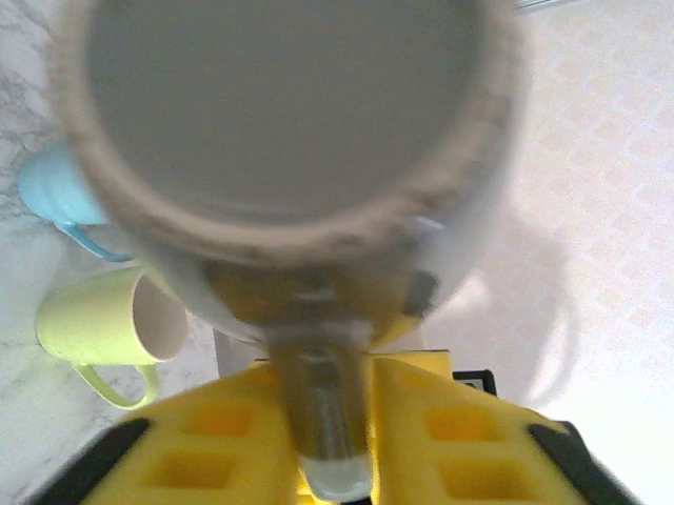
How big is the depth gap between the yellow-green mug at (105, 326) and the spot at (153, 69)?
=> About 10.3 inches.
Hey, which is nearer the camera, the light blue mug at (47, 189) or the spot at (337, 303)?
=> The spot at (337, 303).
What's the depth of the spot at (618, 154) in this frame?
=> About 22.5 inches.
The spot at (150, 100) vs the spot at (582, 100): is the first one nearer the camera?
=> Yes.
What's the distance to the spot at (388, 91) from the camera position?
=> About 2.1 inches.
